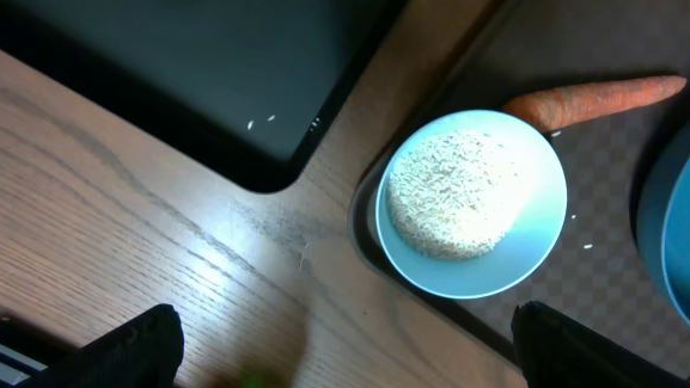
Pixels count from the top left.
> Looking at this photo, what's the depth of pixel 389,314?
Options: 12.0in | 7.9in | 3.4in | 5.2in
12.0in
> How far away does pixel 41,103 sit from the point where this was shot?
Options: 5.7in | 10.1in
10.1in
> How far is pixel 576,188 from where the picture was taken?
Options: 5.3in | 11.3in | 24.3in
11.3in
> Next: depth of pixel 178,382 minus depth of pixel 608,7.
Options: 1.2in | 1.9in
1.9in
